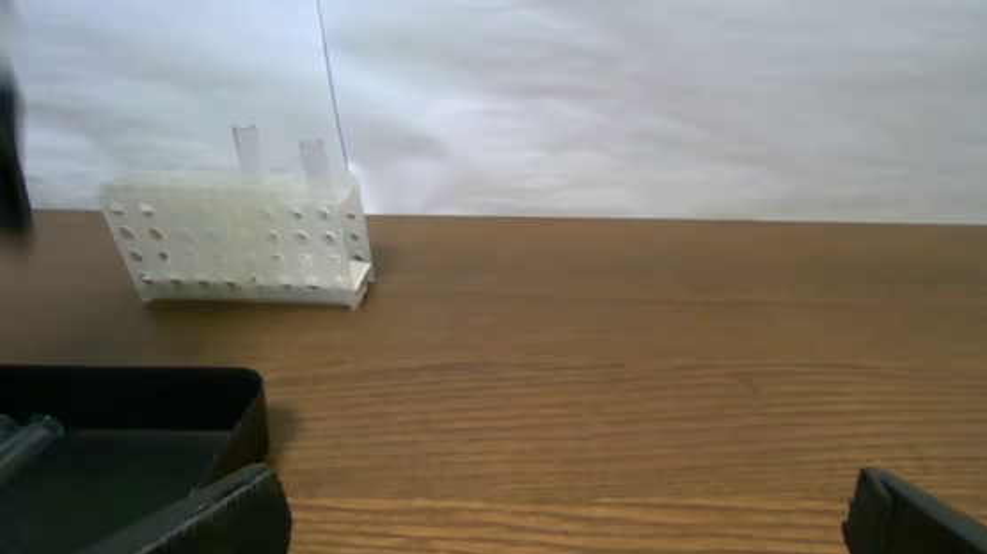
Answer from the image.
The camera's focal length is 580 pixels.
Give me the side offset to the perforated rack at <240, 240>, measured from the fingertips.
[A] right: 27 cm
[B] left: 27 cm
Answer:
[B] left: 27 cm
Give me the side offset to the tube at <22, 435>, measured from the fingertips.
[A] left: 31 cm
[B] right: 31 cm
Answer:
[A] left: 31 cm
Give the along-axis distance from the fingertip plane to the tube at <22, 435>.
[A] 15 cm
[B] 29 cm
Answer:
[A] 15 cm
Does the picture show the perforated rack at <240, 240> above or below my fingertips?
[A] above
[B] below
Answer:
[A] above
